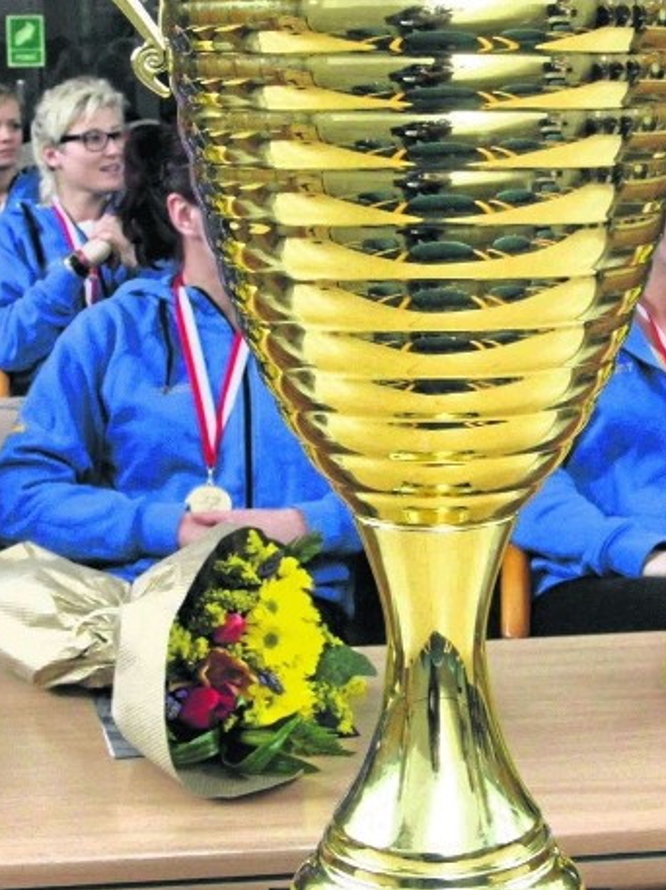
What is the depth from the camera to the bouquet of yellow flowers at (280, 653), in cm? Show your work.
Edge pixels: (246, 528), (246, 777)
Real size across the view ~ 22.3 cm
Size in the image = 777 - 528 = 249 px
Focal length ~ 1860 px
Distance from the camera = focal length * real size / size in the image = 1860 * 22.3 / 249 = 166.6 cm
